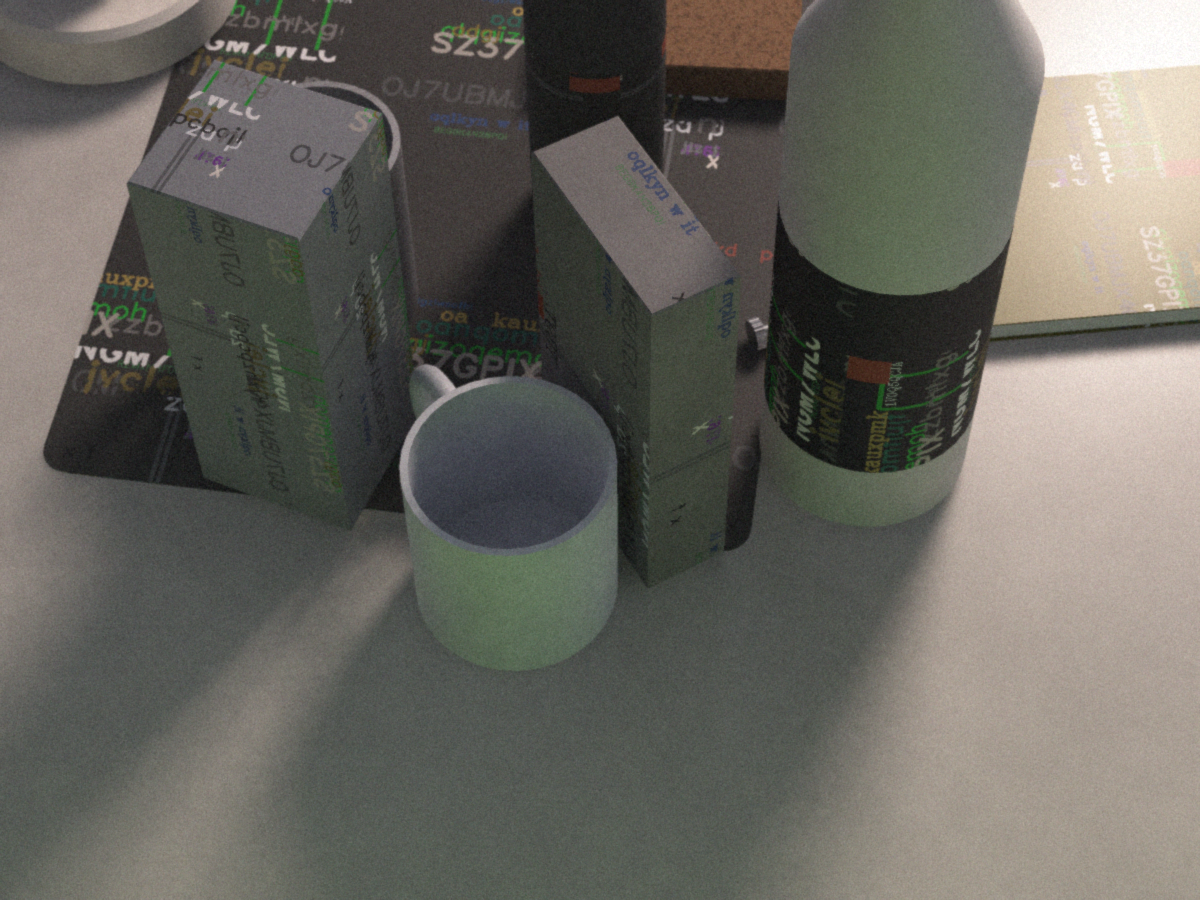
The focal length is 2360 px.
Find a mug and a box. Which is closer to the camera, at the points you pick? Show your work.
Mug: at (510, 496), depth ≈ 98.7 cm
Box: at (640, 338), depth ≈ 83.8 cm
Depths: 83.8 < 98.7
Closer to the camera: box
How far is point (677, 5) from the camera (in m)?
1.13
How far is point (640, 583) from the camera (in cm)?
97.0
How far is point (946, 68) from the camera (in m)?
0.78
